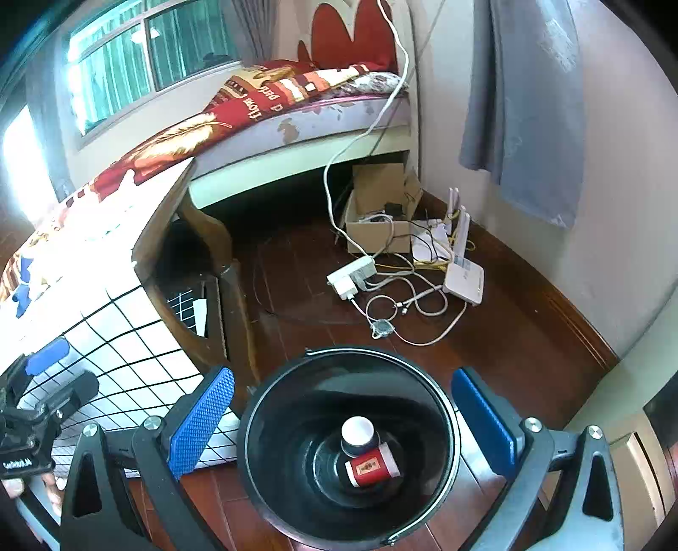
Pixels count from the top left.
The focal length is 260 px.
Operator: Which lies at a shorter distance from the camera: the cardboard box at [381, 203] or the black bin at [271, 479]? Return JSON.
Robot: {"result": "black bin"}
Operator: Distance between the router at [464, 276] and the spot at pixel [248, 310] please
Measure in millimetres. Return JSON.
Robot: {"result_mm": 608}
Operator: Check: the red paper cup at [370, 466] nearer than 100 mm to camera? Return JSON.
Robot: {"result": false}
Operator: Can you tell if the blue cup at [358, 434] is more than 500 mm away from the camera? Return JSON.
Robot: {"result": false}
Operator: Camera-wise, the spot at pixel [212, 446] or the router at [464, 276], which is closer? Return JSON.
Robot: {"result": "spot at pixel [212, 446]"}
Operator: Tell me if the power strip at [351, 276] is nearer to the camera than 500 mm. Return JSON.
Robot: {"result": false}
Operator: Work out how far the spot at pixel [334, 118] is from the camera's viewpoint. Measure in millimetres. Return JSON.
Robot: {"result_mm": 655}
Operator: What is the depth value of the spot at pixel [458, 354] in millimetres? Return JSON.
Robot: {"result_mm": 538}
